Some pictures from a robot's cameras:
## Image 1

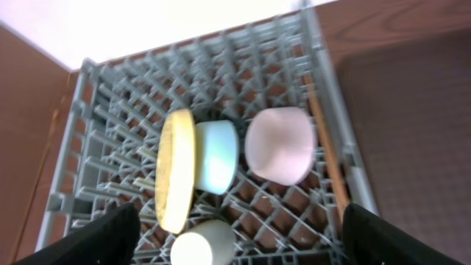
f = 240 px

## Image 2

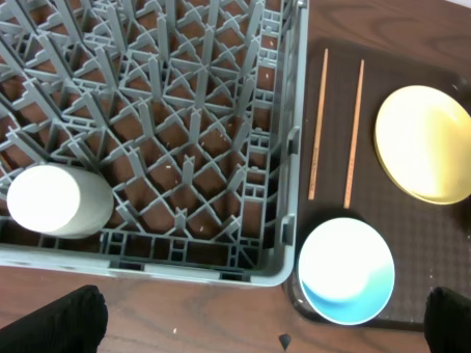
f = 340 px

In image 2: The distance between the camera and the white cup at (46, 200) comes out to 28.2 centimeters.
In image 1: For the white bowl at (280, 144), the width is 10.2 centimeters.
